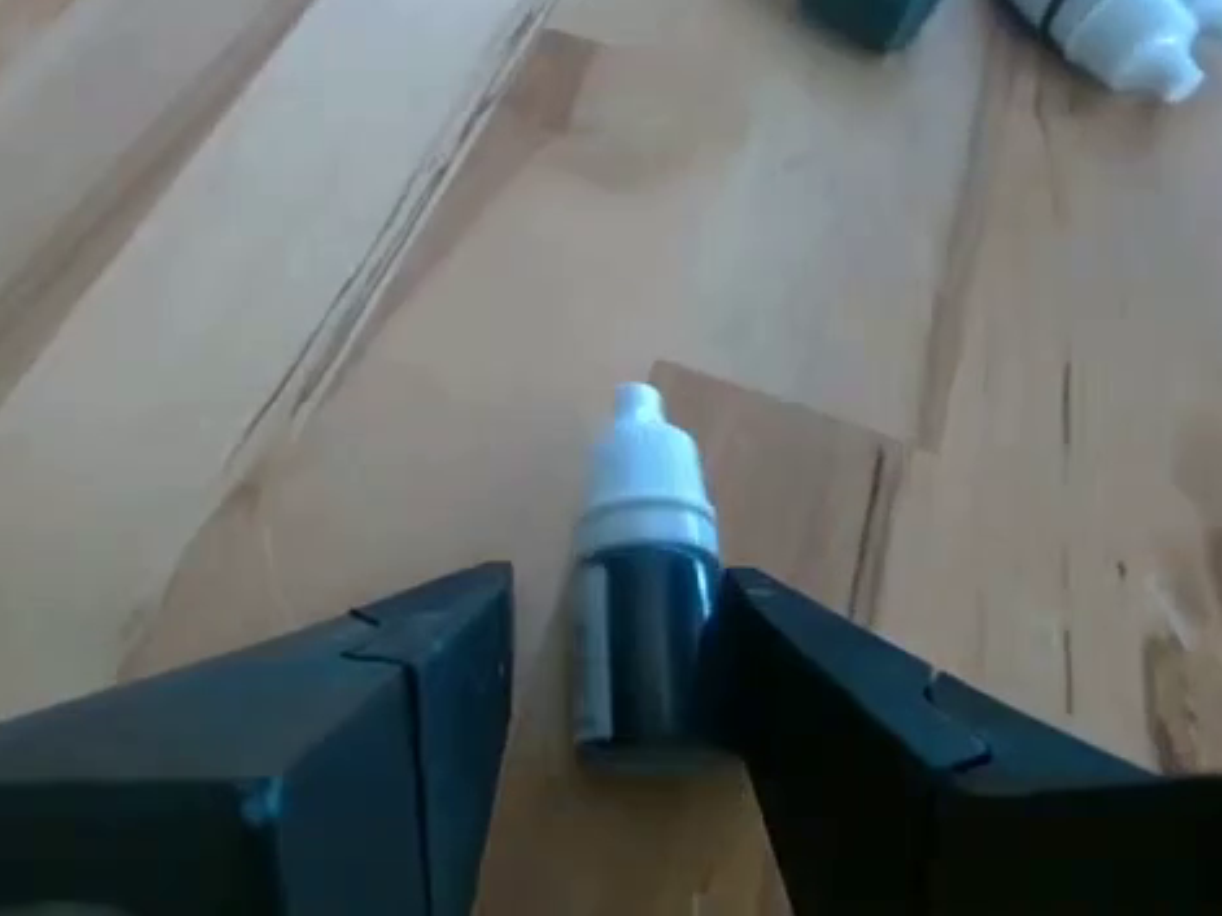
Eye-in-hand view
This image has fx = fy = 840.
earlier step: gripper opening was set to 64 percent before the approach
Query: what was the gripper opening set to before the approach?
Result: 64 percent
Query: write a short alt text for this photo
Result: A small dark bottle with a white cap stands between two black gripper fingers on a wooden surface.
Query: I'm about to grab the small dark food coloring bottle near (x=639, y=605). How wide is it? In inches, please. Format: JSON
Result: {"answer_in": 0.7}
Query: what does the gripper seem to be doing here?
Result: grasping a small bottle
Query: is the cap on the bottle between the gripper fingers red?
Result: no, it's white
